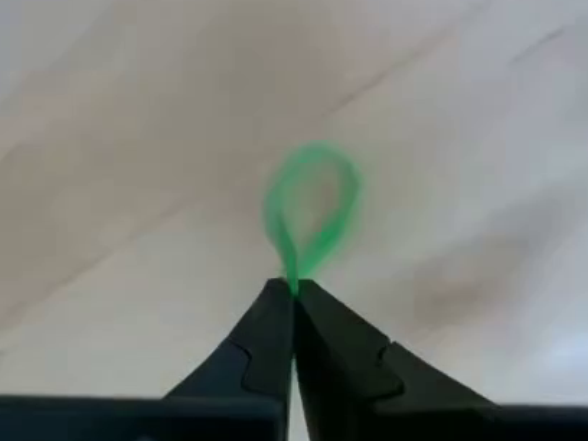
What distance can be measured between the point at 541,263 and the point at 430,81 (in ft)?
0.187

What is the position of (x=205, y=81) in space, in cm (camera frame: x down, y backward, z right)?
(-3.2, -10.6, -2.1)

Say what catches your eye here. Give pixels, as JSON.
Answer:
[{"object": "green rubber band", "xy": [312, 215]}]

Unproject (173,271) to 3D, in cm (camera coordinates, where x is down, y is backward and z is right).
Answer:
(1.4, -12.3, -3.3)

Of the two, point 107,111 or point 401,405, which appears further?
point 107,111

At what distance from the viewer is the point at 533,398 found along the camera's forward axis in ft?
0.477

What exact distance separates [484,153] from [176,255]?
8.1 cm

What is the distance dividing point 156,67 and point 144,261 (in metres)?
0.050

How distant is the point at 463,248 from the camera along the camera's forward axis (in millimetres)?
126

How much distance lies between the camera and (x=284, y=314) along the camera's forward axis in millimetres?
85

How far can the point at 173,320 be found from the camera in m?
0.129

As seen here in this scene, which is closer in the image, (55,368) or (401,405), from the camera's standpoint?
(401,405)

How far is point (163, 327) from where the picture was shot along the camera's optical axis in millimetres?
129

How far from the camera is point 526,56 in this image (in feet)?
0.362

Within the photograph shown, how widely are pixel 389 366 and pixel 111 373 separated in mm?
99

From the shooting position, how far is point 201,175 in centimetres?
11.4

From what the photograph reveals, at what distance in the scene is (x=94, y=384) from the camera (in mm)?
135
